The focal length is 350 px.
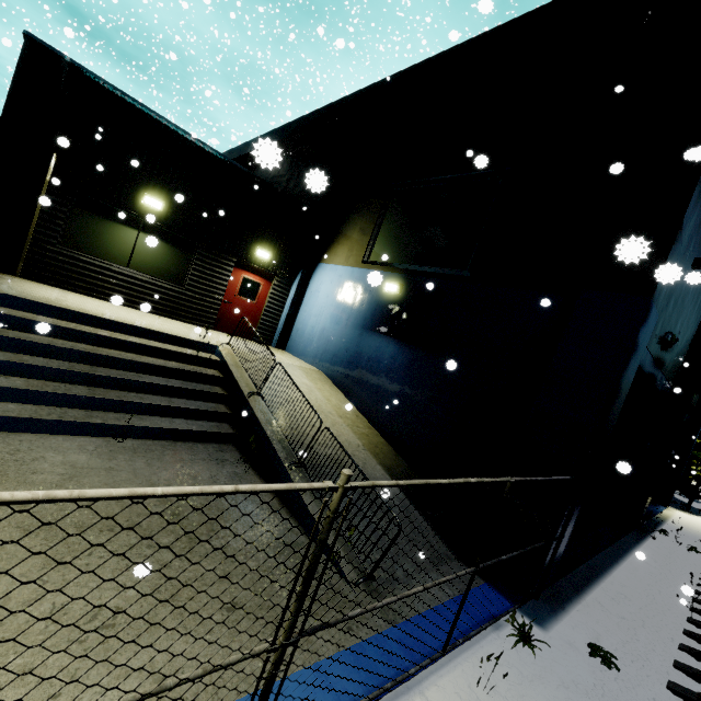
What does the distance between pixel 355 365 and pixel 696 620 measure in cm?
865

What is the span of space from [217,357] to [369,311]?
4.42 meters

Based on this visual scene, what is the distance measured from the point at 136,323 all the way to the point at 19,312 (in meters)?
1.97

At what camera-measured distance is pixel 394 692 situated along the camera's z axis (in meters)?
3.23

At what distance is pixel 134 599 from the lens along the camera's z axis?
320cm

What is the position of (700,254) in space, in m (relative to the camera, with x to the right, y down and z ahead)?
(9.24, -2.53, 9.26)

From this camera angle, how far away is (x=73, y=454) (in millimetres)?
4992

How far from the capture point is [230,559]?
13.5 ft

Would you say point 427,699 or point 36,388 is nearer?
point 427,699

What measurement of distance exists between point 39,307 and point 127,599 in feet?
20.0

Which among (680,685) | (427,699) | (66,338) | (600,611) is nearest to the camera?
(427,699)

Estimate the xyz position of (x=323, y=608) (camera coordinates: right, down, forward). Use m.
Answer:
(-0.30, 2.86, 3.88)

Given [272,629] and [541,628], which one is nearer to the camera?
[272,629]

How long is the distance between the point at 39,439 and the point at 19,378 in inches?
51.3

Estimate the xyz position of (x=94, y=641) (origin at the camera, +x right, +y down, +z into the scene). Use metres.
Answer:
(-2.01, 2.28, 2.75)

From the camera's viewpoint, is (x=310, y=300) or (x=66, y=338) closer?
(x=66, y=338)

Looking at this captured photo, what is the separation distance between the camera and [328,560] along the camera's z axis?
2.16 m

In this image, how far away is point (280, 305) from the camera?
12.9 meters

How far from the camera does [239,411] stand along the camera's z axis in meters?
7.41

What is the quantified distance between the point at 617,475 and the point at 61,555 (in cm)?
1401

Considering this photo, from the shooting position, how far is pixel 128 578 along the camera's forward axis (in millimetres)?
3387

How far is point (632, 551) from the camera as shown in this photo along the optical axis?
974 centimetres

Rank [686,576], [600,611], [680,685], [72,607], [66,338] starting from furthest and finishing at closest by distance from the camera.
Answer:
[686,576], [66,338], [600,611], [680,685], [72,607]
